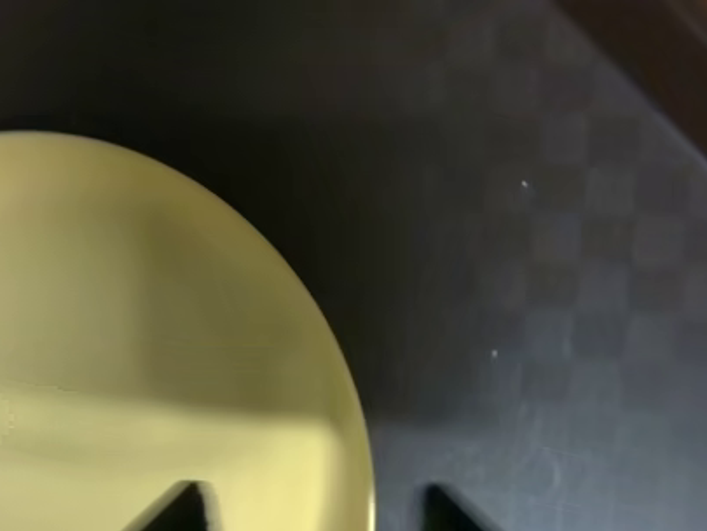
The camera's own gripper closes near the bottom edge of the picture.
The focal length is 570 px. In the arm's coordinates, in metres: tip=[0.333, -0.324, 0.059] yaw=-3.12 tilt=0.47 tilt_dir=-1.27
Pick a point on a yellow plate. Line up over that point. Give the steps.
Yellow plate: pixel (44, 346)
Spot straight below the gripper: (334, 434)
Offset right in the image ≈ -0.089 m
Offset up in the image ≈ 0.022 m
Image right, in the arm's axes = (cos(yaw), sin(yaw)) = (cos(-3.12), sin(-3.12)) = (-1.000, -0.022)
Image up, in the arm's axes = (-sin(yaw), cos(yaw)) = (0.022, -1.000)
Move = offset right * image right + offset up * image up = -0.089 * (-1.000, -0.022) + 0.022 * (0.022, -1.000) = (0.089, -0.020) m
New position = tip + move = (0.333, -0.324) + (0.089, -0.020) = (0.422, -0.344) m
Distance to move = sqrt(0.089^2 + (-0.020)^2) = 0.091 m
Already lined up (within 0.02 m)? 0.091 >= 0.02, so no
